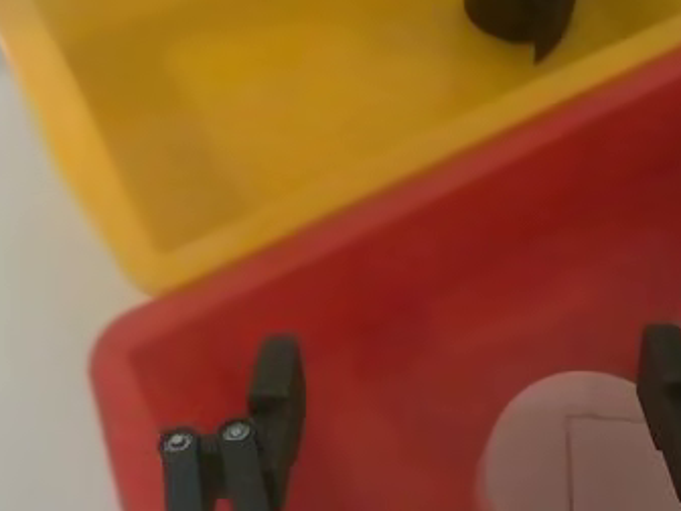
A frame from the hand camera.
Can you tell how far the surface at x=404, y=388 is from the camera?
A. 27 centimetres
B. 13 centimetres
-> A
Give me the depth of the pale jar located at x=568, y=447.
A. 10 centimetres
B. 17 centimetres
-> B
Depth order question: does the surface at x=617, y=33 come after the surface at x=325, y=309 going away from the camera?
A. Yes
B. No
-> A
